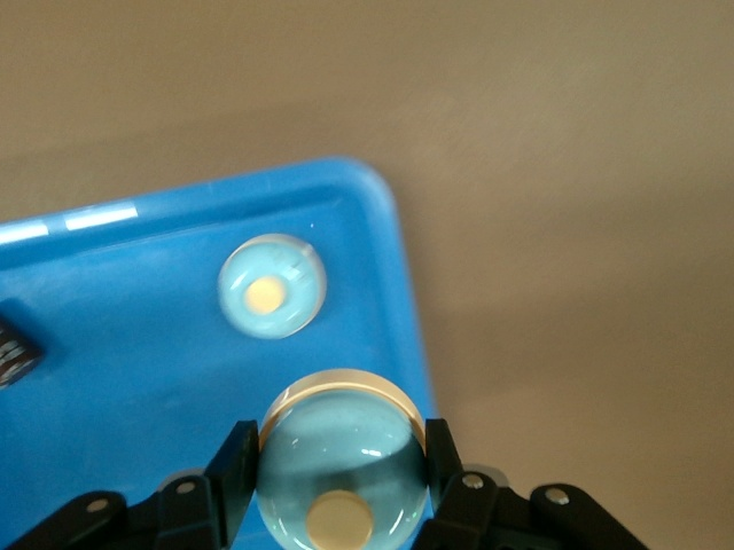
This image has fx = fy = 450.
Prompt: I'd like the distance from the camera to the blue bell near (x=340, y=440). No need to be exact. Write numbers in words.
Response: one hundred thirty-eight millimetres

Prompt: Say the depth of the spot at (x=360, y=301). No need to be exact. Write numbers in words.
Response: two hundred ninety-five millimetres

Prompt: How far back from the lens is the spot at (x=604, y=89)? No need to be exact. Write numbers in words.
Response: two hundred ninety-four millimetres

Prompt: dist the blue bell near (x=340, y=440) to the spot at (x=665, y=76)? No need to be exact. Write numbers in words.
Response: three hundred twenty-one millimetres

